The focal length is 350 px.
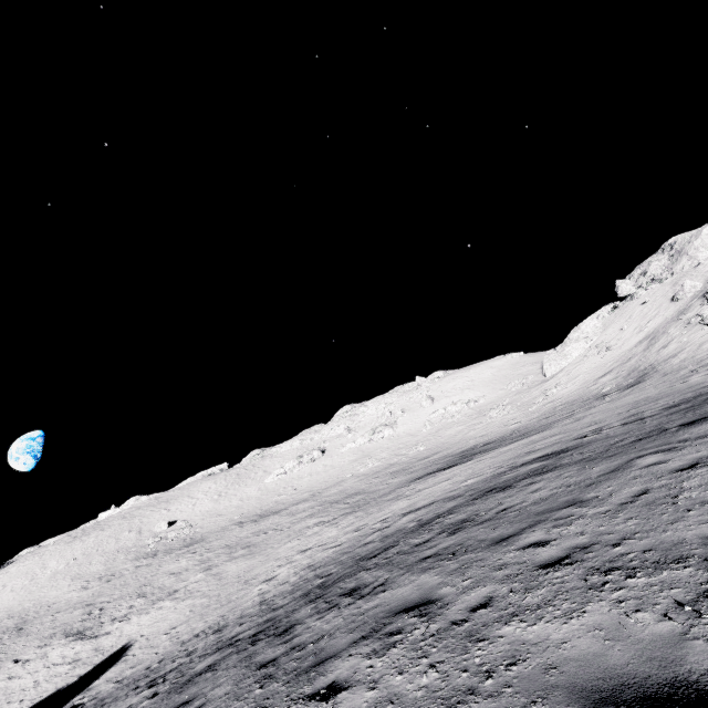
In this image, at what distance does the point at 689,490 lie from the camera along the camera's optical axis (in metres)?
6.02

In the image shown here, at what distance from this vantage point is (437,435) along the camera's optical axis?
191 feet

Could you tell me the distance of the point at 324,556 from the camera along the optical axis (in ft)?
62.1

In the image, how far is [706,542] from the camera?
427cm

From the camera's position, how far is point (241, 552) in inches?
1364

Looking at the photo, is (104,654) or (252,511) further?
(252,511)

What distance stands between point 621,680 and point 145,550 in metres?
65.0

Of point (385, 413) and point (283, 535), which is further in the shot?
point (385, 413)

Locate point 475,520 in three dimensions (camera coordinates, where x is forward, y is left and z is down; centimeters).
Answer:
(1054, -361, 496)

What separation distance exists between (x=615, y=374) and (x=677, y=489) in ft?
140

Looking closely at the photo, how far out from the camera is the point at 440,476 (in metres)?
26.2

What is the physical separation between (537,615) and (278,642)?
681 centimetres

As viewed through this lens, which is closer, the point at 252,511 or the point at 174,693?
the point at 174,693

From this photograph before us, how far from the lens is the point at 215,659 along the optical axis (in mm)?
10312

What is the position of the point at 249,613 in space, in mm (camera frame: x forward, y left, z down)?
(15688, 4633, 11496)

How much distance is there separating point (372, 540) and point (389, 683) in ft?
40.6

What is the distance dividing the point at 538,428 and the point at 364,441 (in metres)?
40.7

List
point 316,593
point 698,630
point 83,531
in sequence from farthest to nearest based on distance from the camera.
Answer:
point 83,531
point 316,593
point 698,630

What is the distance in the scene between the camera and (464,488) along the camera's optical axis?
16688mm

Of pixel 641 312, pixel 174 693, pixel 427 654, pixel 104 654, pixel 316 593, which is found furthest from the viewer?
pixel 641 312

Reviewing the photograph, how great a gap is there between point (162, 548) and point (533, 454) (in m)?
55.0

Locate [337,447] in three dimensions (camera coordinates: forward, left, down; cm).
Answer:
(7294, 330, 1926)

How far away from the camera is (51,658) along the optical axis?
87.2 feet
